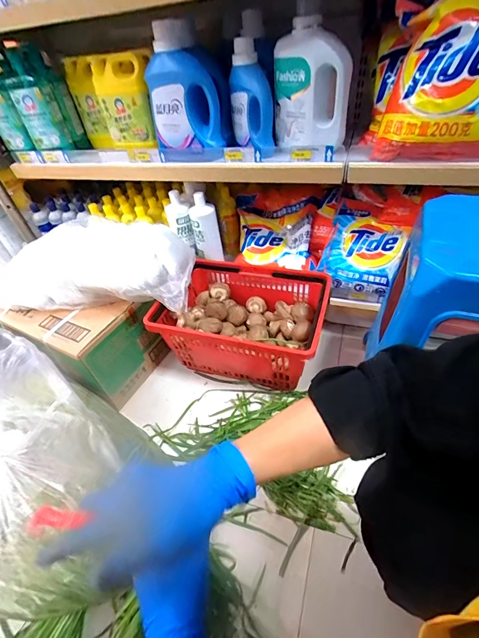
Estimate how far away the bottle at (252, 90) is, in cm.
74.9
